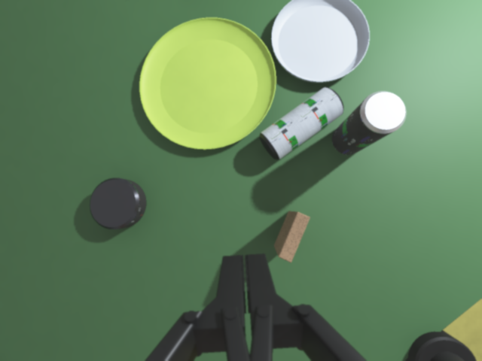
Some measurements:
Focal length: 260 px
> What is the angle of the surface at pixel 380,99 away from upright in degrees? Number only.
90
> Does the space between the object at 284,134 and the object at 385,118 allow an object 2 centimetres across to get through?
no
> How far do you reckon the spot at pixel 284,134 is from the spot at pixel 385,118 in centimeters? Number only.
14
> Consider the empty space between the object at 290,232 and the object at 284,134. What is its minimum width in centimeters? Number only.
8
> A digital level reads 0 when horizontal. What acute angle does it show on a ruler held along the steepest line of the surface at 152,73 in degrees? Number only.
20
